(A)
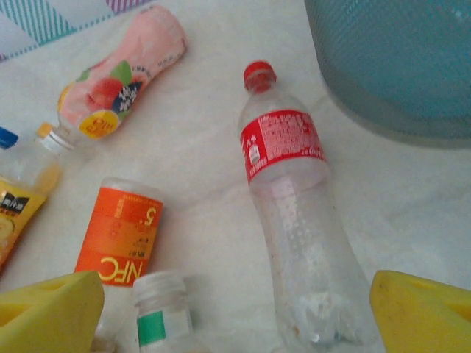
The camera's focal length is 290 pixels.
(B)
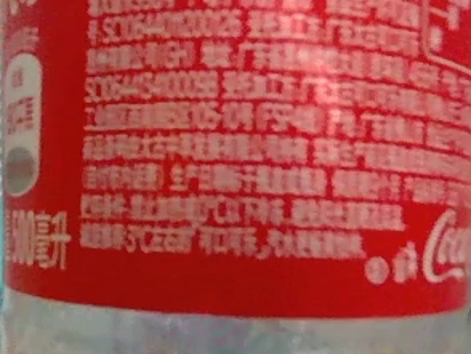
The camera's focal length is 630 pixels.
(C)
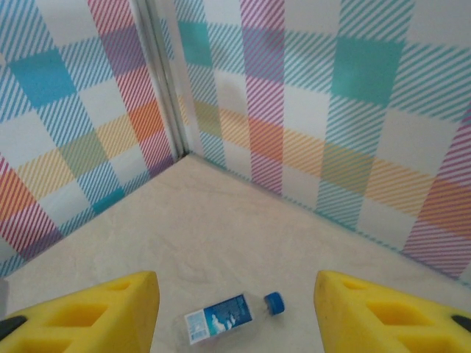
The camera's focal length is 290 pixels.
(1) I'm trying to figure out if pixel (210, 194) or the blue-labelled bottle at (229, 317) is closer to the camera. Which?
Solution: The blue-labelled bottle at (229, 317), by the look of it.
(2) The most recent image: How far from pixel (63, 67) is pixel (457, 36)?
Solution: About 624mm, straight-line.
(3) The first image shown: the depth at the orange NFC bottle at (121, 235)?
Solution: The depth is 235mm.
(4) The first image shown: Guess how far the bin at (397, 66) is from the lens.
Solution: It's about 175mm away.
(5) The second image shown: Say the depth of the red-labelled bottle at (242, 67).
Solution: 49mm from the camera.
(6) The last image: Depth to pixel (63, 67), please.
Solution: 553mm from the camera.
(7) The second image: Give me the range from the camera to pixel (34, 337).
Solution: Maybe 57mm.
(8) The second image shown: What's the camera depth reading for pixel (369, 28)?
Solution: That's 52mm.
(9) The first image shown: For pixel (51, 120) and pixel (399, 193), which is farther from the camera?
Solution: Pixel (51, 120), it's more distant.
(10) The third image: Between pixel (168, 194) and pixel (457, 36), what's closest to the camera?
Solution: Pixel (457, 36) sits closer.
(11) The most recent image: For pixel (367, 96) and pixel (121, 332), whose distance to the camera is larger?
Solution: I'd go with pixel (367, 96).
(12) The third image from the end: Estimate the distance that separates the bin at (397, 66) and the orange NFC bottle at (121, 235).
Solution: ~231mm
